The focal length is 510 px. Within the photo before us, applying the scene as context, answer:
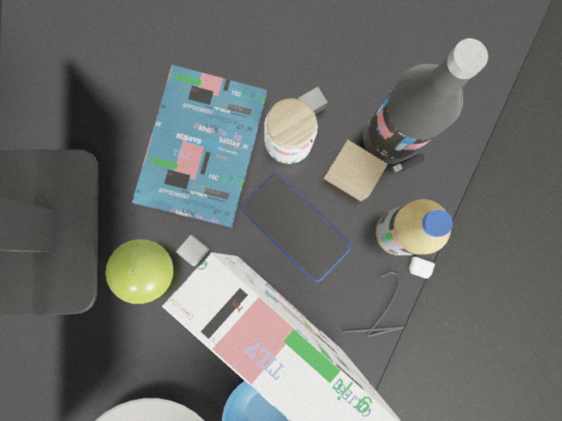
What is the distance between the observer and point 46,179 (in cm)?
70.4

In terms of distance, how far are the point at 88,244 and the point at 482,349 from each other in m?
1.035

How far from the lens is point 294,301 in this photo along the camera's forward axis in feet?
2.315

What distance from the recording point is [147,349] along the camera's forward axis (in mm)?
695

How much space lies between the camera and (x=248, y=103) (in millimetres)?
709

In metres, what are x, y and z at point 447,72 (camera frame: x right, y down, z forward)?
(0.150, -0.125, 0.455)

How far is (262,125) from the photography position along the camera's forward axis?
729 millimetres

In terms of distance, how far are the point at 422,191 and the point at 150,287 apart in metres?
0.393

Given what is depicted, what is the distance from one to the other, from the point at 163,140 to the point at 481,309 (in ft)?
3.218

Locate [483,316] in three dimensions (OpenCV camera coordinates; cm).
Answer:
(52.9, 27.7, 130.9)

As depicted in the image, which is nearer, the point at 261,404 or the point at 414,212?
the point at 414,212

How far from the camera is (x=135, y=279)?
0.630 metres

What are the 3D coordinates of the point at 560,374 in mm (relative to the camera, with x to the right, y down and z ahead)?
(732, 431, 1299)

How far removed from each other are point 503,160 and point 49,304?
1.150 m

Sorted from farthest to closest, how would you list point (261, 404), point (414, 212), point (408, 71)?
point (261, 404)
point (414, 212)
point (408, 71)

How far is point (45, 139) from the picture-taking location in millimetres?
719

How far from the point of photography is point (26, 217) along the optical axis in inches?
24.49

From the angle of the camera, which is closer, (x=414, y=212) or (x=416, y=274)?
(x=414, y=212)

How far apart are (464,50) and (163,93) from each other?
42.1 cm

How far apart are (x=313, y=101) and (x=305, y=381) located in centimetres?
43.4

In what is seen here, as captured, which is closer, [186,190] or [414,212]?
[414,212]

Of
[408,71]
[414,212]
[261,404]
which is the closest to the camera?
[408,71]

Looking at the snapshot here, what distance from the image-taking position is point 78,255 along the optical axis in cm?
69.5
